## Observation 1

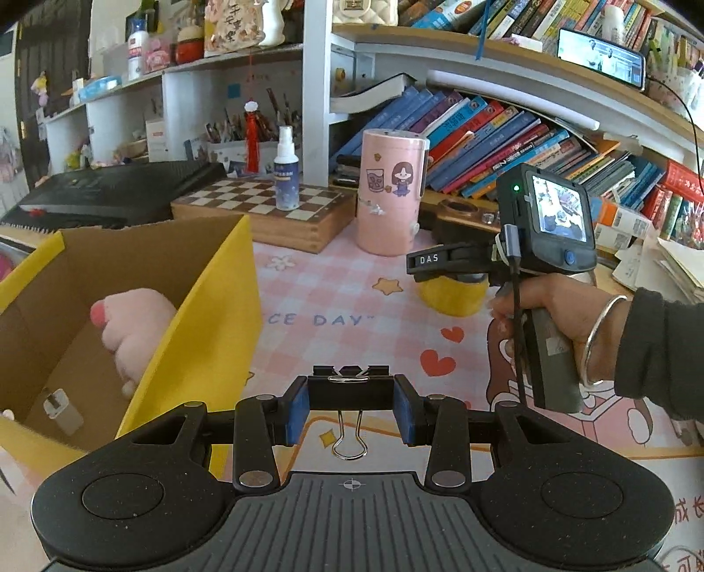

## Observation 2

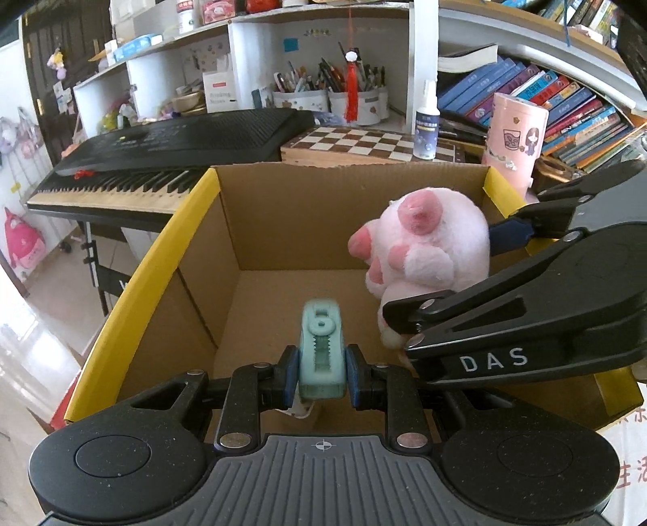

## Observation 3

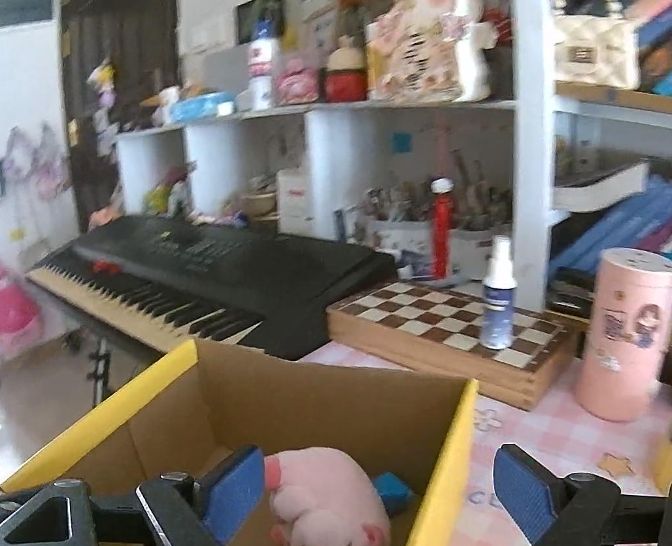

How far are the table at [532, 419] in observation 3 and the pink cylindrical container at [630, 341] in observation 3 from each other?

approximately 126 mm

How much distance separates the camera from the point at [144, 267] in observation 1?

approximately 269 mm

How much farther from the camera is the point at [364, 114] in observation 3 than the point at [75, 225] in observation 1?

426 mm

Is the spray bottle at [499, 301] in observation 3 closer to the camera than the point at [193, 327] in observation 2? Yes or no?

no

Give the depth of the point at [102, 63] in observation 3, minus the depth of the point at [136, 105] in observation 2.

1105 mm

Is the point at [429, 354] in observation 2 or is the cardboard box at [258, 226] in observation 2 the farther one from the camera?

the cardboard box at [258, 226] in observation 2

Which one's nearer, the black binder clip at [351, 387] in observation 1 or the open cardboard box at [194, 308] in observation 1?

the black binder clip

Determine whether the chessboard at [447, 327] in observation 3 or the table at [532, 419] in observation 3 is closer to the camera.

the table

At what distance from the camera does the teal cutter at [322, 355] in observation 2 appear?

approximately 142 mm

